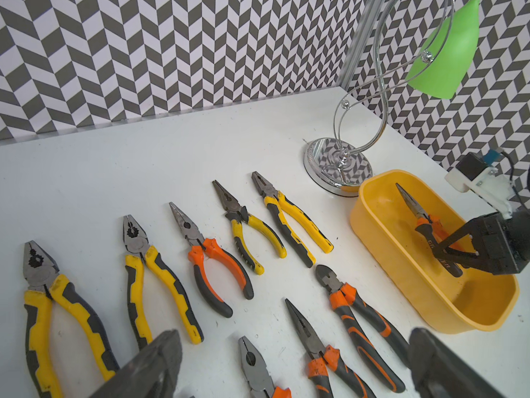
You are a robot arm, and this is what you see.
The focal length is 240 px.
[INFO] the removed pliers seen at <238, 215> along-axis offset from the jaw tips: 24.7 cm
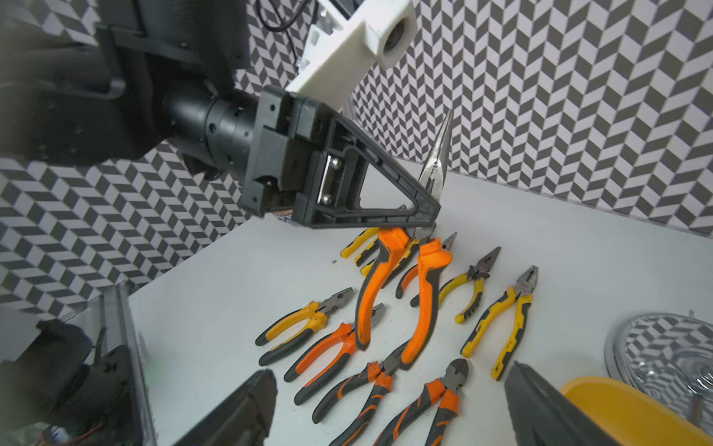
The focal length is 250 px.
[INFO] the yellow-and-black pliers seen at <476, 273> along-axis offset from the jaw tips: 26.7 cm
